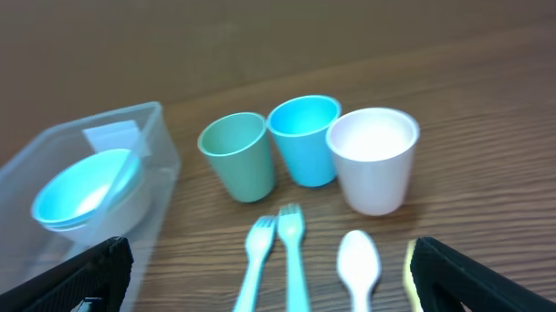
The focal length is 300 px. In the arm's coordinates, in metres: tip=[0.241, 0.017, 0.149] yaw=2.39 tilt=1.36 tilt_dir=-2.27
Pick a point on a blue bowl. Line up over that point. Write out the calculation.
Blue bowl: pixel (70, 197)
Going straight down, the gripper lands: below the picture
Offset right in the picture ≈ -0.291 m
Offset up in the picture ≈ 0.202 m
Picture right, in the arm's axes = (cos(yaw), sin(yaw)) = (cos(2.39), sin(2.39)) = (-0.731, 0.683)
Picture up, in the arm's axes = (-sin(yaw), cos(yaw)) = (-0.683, -0.731)
Move = offset right × picture right + offset up × picture up = -0.291 × (-0.731, 0.683) + 0.202 × (-0.683, -0.731) = (0.075, -0.346) m
Goal = tip + move = (0.241, 0.017) + (0.075, -0.346) = (0.316, -0.329) m
Length of the move = √(0.075² + (-0.346)²) = 0.354 m
Already lined up (within 0.02 m)? 0.354 ≥ 0.02, so no
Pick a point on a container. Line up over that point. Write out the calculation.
Container: pixel (24, 248)
Going straight down, the gripper lands: below the picture
Offset right in the picture ≈ -0.340 m
Offset up in the picture ≈ 0.149 m
Picture right, in the arm's axes = (cos(yaw), sin(yaw)) = (cos(2.39), sin(2.39)) = (-0.731, 0.683)
Picture up, in the arm's axes = (-sin(yaw), cos(yaw)) = (-0.683, -0.731)
Move = offset right × picture right + offset up × picture up = -0.340 × (-0.731, 0.683) + 0.149 × (-0.683, -0.731) = (0.147, -0.341) m
Goal = tip + move = (0.241, 0.017) + (0.147, -0.341) = (0.388, -0.324) m
Length of the move = √(0.147² + (-0.341)²) = 0.371 m
Already lined up (within 0.02 m)? 0.371 ≥ 0.02, so no
